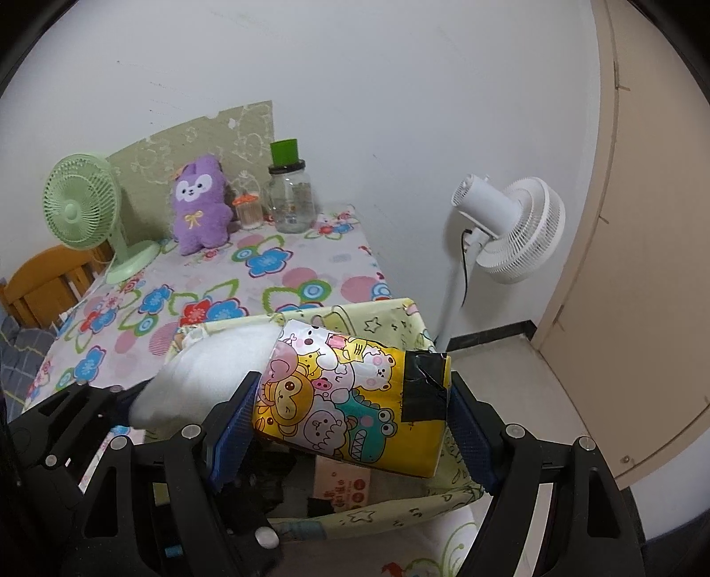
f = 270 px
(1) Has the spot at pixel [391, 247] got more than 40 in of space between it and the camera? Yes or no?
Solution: no
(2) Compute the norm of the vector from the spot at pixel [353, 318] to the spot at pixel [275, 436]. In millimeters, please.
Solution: approx. 128 mm
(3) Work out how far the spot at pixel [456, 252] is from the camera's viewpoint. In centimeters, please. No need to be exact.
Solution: approx. 81 cm
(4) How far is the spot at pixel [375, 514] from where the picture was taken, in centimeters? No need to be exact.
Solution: approx. 10 cm
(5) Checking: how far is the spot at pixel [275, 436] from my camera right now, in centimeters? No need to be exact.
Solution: approx. 9 cm
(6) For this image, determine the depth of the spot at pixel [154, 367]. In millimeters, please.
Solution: approx. 285 mm
